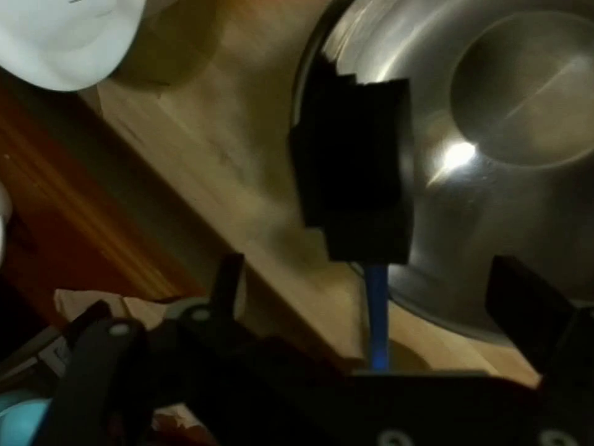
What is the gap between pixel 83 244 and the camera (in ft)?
1.262

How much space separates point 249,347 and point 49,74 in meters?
0.265

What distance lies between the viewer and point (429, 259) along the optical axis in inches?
12.63

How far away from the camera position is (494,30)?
283 millimetres

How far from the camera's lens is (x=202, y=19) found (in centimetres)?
39.3

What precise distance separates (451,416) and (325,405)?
0.026 meters

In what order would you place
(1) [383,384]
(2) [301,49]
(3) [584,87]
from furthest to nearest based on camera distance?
(2) [301,49] → (3) [584,87] → (1) [383,384]

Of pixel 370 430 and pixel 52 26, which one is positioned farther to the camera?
pixel 52 26

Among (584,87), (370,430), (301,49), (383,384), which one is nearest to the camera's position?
(370,430)

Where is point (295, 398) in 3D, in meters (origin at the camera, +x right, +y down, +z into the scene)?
(0.000, 0.031, 0.081)

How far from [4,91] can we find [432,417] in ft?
1.447

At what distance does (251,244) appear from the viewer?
1.714 feet

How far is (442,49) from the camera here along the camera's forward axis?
0.297 m

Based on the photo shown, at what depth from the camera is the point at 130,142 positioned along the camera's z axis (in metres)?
0.529

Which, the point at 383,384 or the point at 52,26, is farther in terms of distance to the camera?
the point at 52,26

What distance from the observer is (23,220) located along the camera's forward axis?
42.8 centimetres

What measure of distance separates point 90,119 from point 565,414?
0.552 m

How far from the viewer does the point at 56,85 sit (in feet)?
0.923

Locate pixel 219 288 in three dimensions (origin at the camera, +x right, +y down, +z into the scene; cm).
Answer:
(-2.3, 1.9, 13.2)

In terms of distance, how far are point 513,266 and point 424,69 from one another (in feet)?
0.641

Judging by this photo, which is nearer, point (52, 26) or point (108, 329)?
point (108, 329)

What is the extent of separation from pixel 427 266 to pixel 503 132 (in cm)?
10.3

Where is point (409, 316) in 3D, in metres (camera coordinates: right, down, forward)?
(0.111, 0.092, 0.451)
